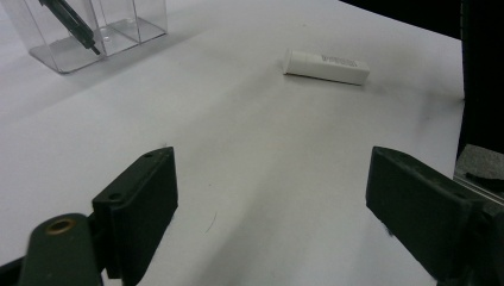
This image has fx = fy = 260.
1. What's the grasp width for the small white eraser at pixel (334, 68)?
Looks like 2.3 cm.
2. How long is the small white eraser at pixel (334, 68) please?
Looks like 8.8 cm.
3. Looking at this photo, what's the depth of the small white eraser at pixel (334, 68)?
I'd say 26.3 cm.
